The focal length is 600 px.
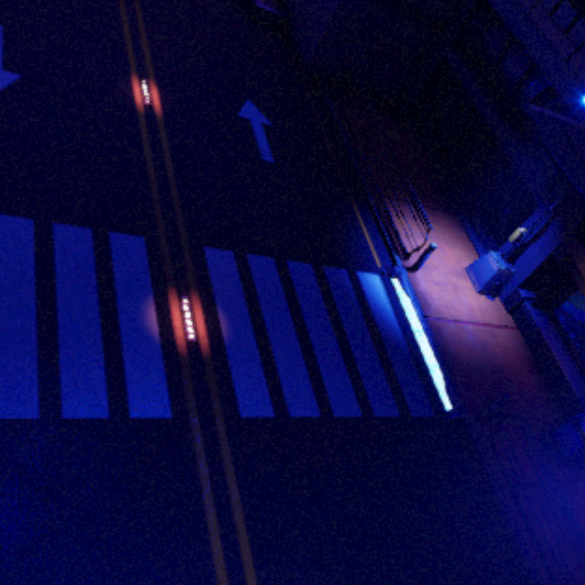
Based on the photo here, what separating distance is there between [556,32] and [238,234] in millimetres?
11276

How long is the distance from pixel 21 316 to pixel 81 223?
2828 mm

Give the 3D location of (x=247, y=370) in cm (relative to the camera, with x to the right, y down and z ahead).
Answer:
(-87, 167, 1243)

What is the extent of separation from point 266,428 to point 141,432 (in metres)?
2.38

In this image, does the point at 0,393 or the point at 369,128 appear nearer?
the point at 0,393

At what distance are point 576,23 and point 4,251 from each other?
16.0 metres

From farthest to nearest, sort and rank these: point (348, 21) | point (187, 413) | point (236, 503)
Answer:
1. point (348, 21)
2. point (187, 413)
3. point (236, 503)

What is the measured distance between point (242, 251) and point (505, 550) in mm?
9154

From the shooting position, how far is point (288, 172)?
18.1 m

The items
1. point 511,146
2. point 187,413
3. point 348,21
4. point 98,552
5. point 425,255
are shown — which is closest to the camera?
point 98,552

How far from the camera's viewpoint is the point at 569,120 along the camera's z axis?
13404mm

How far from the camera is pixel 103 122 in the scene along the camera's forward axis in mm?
15887

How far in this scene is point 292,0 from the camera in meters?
24.2

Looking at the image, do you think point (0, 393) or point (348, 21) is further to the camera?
point (348, 21)

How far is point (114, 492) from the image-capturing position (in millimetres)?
9645

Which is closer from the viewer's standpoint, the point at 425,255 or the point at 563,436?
the point at 563,436

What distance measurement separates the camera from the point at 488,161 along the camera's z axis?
20.4 metres

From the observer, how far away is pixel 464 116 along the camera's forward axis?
21440mm

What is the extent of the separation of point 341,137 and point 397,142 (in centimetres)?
264

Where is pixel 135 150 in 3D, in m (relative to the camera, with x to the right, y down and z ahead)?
(-3.72, -3.36, 15.70)

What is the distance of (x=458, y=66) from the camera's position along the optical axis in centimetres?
2140

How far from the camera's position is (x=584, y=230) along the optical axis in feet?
53.2

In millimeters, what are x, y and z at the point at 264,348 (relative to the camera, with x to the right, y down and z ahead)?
(-548, 1263, 13039)
